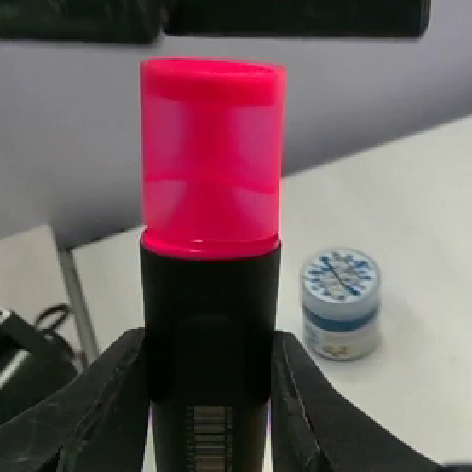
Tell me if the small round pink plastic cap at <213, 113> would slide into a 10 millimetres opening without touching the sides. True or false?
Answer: false
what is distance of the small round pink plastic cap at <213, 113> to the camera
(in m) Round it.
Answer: 0.11 metres
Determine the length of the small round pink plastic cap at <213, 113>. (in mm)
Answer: 35 millimetres
